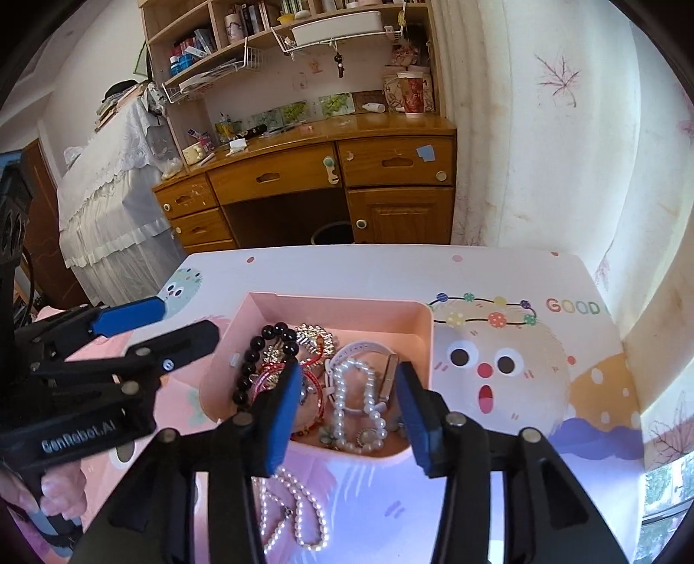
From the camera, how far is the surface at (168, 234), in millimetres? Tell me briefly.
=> Depth: 1040 mm.
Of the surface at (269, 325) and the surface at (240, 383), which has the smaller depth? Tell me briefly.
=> The surface at (240, 383) is closer.
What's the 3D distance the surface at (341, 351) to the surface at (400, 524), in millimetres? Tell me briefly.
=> It's about 149 mm.
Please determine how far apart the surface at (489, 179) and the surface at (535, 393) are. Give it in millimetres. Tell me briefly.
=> The distance is about 355 mm.
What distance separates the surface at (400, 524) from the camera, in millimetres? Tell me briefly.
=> The camera is 132 mm from the surface at (400, 524).
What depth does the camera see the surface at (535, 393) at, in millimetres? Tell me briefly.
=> Around 174 mm.
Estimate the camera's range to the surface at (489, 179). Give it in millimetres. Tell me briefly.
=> Approximately 372 mm.
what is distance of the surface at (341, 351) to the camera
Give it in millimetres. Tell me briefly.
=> Looks like 221 mm.
